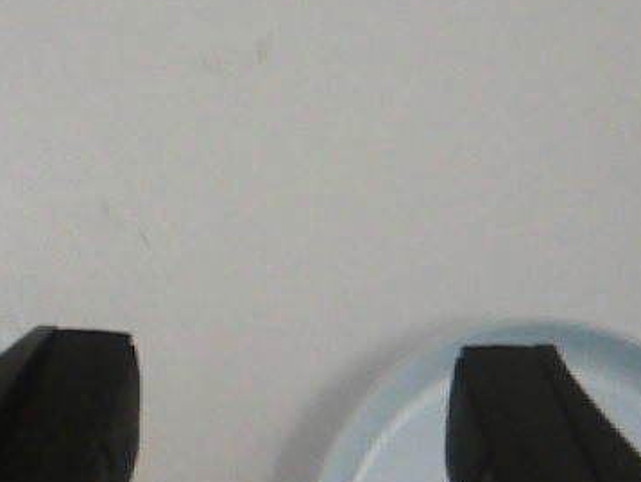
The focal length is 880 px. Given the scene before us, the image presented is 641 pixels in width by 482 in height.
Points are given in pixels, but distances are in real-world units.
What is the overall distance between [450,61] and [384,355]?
0.421 ft

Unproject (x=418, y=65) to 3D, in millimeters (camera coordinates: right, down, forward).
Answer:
(41, -74, 368)

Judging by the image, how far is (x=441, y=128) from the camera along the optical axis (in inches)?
14.23

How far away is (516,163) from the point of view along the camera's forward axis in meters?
0.360

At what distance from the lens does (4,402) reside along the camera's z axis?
9.4 cm

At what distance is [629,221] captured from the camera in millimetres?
358

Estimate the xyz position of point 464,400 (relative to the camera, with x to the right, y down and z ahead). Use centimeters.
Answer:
(1.7, 1.9, 10.6)

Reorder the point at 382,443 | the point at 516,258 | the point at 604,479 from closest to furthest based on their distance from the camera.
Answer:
the point at 604,479
the point at 382,443
the point at 516,258

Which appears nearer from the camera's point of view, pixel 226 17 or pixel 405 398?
pixel 405 398

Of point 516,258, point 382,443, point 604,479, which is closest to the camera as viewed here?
point 604,479

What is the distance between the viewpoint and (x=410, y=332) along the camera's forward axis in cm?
33.7

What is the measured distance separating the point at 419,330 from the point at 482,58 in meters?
0.121

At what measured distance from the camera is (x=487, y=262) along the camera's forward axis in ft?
1.142

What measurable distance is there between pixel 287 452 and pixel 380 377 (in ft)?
0.143

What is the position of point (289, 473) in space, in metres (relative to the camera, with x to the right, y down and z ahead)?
(-0.011, 0.083, 0.319)

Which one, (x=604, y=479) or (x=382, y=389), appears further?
(x=382, y=389)

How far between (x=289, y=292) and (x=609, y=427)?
24.4 cm

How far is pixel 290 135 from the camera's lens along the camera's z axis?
13.97 inches

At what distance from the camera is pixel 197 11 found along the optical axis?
365 mm

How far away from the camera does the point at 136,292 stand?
13.10 inches

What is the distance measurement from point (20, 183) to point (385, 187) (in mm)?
143

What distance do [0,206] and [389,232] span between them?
15.1cm
